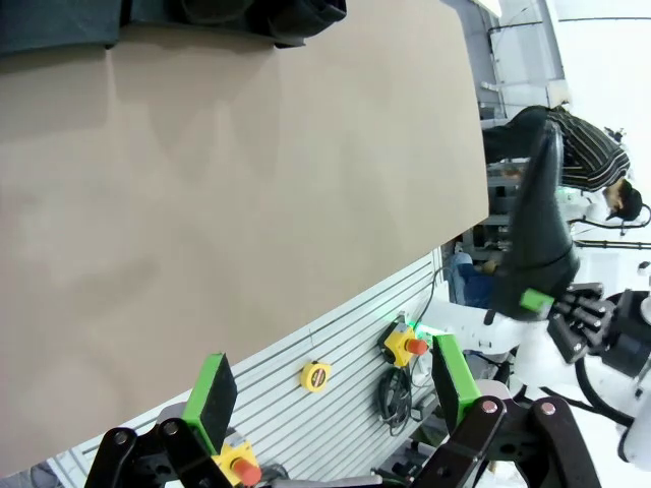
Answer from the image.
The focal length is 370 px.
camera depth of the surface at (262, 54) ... 42.8 cm
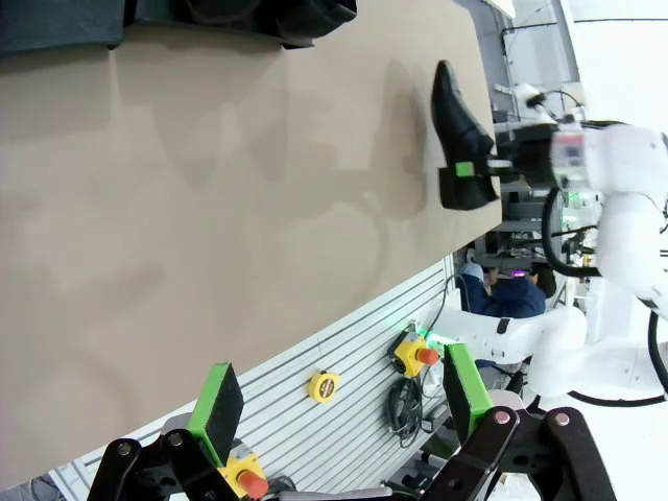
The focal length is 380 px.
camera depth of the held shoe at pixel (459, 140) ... 59.4 cm
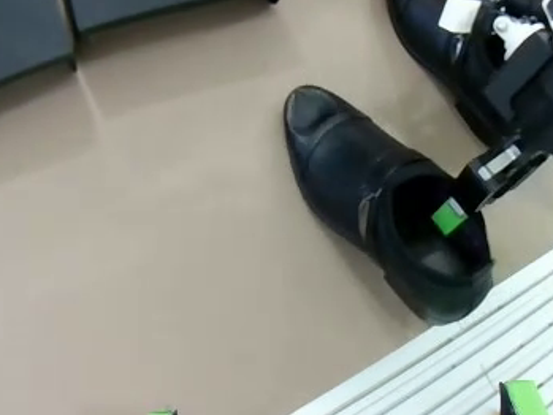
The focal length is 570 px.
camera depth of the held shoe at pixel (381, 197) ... 45.4 cm
